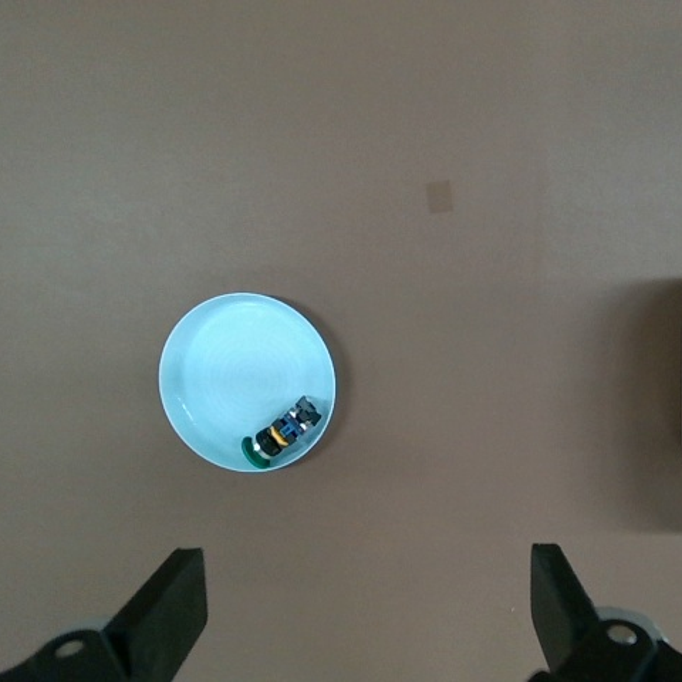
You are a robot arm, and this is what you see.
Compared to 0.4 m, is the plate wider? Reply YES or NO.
NO.

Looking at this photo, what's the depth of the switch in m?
0.537

